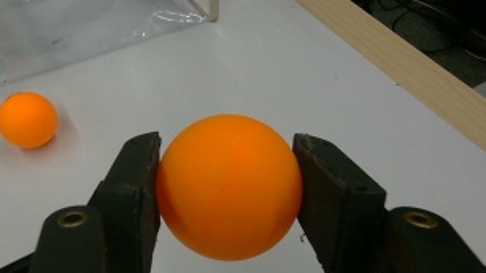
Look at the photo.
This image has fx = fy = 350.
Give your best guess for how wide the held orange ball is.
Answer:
about 3.7 cm
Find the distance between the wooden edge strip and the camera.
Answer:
about 37.8 cm
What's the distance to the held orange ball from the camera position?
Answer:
about 8.2 cm
